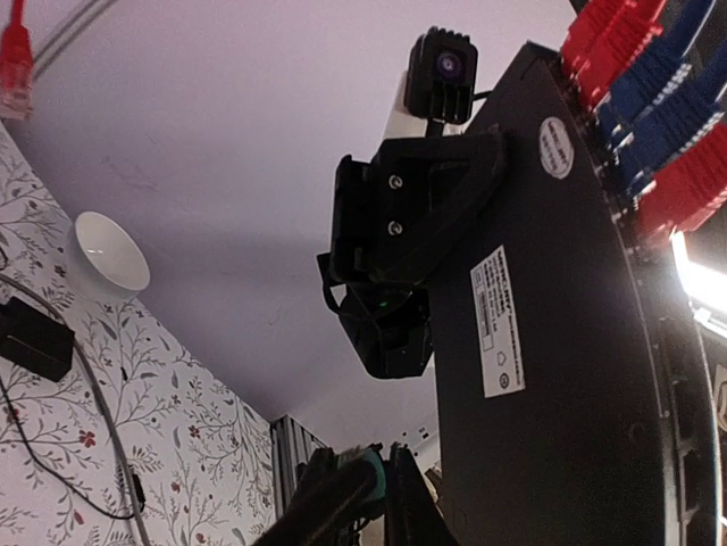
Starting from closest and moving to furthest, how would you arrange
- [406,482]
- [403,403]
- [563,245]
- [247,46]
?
[406,482]
[563,245]
[247,46]
[403,403]

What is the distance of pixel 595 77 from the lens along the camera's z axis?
0.283 feet

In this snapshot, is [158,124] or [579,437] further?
[158,124]

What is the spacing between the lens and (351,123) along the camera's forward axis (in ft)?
1.814

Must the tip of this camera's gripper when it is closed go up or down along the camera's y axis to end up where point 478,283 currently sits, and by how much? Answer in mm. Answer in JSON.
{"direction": "up", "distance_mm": 46}

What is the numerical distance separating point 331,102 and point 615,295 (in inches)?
21.10

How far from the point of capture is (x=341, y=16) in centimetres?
50.0

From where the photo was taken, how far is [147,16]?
0.433 m

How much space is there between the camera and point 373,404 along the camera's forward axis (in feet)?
2.336

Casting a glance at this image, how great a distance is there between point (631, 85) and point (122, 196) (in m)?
0.610

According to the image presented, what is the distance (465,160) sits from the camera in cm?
13.8

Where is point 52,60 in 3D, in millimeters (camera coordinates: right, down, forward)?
(-473, -317, 405)

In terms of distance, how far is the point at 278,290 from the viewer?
60.4 cm

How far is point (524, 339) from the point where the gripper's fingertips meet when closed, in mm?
57

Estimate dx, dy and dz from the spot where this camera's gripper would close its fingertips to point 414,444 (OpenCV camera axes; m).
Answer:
(0.069, 0.174, 0.364)

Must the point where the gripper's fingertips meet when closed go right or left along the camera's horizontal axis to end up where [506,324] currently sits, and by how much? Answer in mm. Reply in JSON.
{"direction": "right", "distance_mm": 45}

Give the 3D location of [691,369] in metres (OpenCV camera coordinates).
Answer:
(0.073, 0.022, 0.062)

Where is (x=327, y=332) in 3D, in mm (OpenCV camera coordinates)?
(-55, 110, 645)

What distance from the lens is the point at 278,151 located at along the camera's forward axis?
54.2 cm

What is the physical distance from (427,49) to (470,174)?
10.1 centimetres

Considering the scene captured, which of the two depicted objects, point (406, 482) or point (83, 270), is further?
point (83, 270)

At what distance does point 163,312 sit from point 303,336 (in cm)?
23.5

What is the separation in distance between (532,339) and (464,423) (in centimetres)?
4.6

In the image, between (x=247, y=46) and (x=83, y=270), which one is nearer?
(x=83, y=270)

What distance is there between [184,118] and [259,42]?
0.156 meters

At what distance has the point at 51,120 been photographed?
1.434ft

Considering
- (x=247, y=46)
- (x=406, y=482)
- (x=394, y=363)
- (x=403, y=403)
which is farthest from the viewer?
(x=403, y=403)
